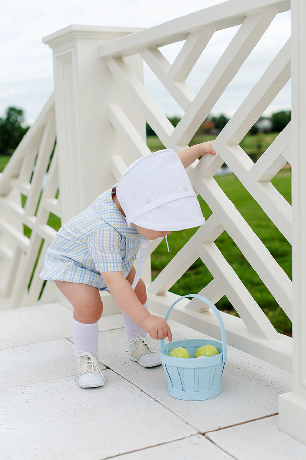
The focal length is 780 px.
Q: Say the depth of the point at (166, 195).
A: 1.94 m
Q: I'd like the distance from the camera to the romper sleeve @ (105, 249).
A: 2.05 m
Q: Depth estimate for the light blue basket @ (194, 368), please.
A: 1.92 m
